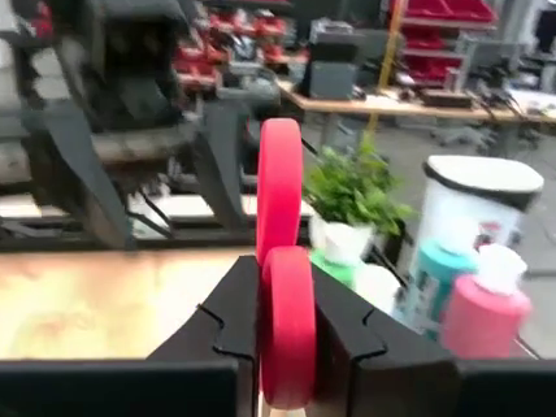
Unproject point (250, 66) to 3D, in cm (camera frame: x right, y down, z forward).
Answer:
(-14.3, -69.6, 204.9)

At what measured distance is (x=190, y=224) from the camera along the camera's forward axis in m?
0.632

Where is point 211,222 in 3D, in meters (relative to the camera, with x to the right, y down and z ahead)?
(-0.105, 0.022, 0.644)

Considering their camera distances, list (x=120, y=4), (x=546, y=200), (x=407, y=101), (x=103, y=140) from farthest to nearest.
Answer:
(x=546, y=200) → (x=407, y=101) → (x=103, y=140) → (x=120, y=4)

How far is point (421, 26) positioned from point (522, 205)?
3.092m

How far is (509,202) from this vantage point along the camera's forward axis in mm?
1868

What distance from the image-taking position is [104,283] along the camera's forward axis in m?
0.502

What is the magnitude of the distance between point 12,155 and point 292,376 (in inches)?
7.59

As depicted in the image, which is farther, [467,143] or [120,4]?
[467,143]

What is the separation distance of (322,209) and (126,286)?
271mm

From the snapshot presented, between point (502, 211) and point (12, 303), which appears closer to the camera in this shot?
point (12, 303)

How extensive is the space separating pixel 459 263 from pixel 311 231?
298mm

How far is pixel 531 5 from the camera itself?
496.7 cm

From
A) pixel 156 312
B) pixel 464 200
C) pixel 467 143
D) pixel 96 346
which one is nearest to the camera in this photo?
pixel 96 346

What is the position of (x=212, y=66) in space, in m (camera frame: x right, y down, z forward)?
(-0.333, -0.710, 2.067)

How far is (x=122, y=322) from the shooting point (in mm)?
446

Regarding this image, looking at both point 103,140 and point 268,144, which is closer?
point 268,144

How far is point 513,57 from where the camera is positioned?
323.2 centimetres

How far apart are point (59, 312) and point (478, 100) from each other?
8.319 ft

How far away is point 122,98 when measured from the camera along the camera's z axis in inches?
9.09

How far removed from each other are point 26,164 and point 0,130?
20 millimetres

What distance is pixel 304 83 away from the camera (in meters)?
2.208

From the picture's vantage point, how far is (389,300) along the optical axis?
27.9 cm
